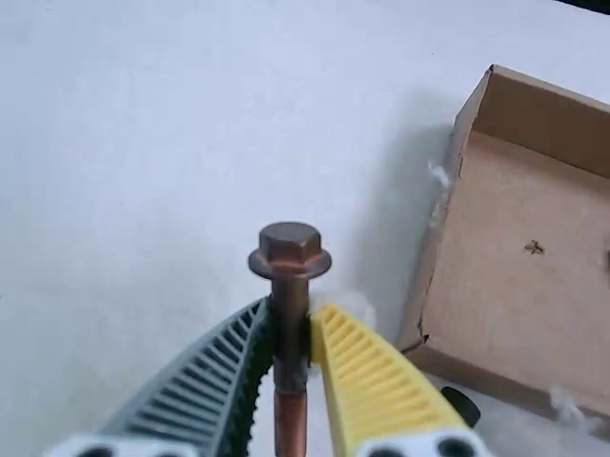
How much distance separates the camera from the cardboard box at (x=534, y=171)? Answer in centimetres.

Around 26 centimetres.

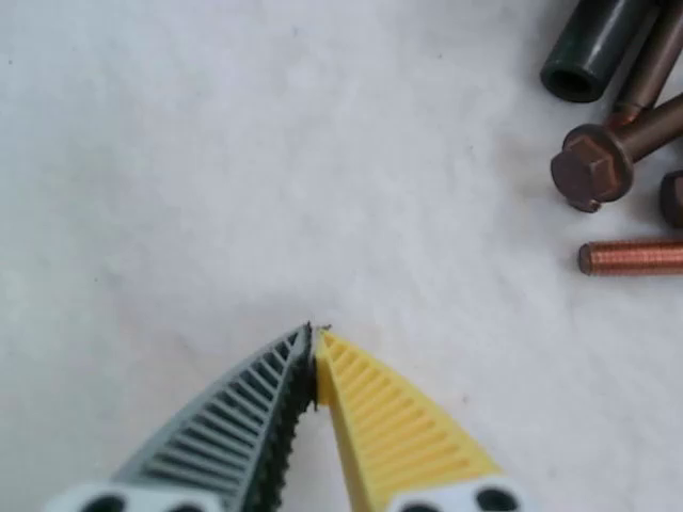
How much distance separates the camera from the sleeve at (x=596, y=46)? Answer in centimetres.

Around 13 centimetres.

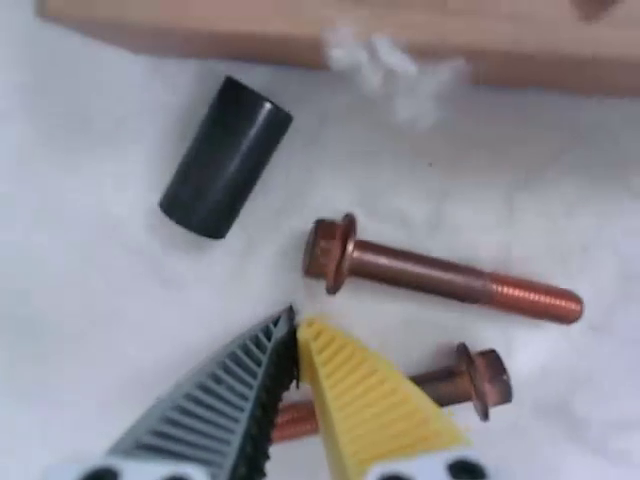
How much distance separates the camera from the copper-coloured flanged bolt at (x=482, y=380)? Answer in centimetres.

Around 12 centimetres.

